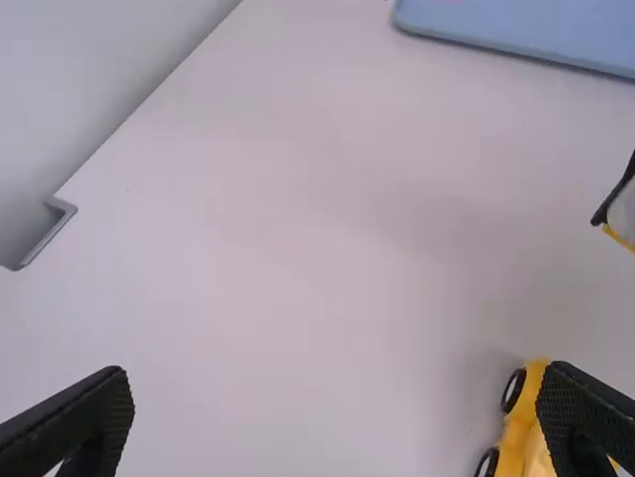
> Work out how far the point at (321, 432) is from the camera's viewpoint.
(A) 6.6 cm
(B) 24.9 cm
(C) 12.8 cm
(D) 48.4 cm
B
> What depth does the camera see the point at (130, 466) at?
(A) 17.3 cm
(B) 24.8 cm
B
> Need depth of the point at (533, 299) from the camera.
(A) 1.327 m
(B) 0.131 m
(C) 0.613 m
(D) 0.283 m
D
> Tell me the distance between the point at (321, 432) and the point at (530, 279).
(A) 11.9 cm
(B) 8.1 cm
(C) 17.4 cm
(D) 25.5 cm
C
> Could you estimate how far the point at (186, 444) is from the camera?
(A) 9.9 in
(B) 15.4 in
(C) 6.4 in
A
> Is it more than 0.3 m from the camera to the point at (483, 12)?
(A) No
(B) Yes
B
